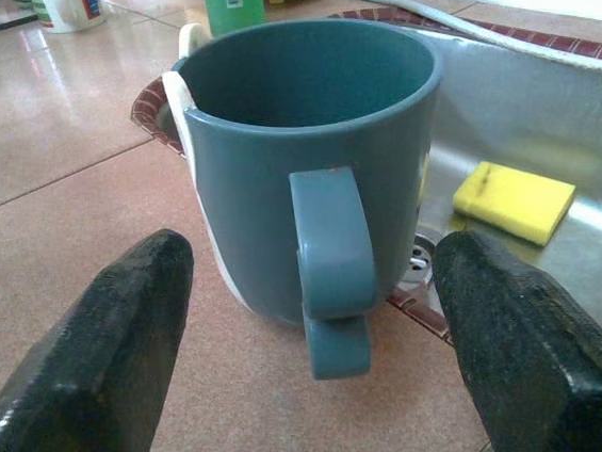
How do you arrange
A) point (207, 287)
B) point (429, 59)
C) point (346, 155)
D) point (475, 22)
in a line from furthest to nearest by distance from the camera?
point (475, 22), point (207, 287), point (429, 59), point (346, 155)

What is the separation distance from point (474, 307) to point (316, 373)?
0.045 metres

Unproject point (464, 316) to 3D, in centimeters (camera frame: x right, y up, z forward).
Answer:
(3.2, -1.7, 8.4)

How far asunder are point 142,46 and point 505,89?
36.7 cm

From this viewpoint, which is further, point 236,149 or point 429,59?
point 429,59

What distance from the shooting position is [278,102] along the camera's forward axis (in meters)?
0.172

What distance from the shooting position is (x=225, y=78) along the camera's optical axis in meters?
0.155

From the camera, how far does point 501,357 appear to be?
7.1 cm

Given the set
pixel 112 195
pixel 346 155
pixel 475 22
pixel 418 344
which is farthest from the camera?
pixel 475 22

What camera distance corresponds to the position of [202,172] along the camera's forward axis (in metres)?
0.120

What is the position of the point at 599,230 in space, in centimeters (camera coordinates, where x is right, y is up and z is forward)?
(27.1, -0.4, 39.7)

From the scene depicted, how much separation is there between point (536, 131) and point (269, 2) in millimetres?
328

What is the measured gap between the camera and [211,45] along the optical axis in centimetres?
14.6

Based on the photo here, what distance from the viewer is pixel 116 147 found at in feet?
0.927

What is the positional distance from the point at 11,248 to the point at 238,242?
0.154m

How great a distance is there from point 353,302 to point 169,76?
0.268 ft

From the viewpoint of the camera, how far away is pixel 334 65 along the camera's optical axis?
16.4 cm

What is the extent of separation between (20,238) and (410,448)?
0.686 ft

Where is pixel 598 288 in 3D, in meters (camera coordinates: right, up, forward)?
(0.248, -0.052, 0.365)

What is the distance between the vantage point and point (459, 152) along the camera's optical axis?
19.03 inches

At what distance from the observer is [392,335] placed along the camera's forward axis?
0.533ft

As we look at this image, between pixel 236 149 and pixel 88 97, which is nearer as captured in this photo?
pixel 236 149

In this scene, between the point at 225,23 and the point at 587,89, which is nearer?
the point at 587,89
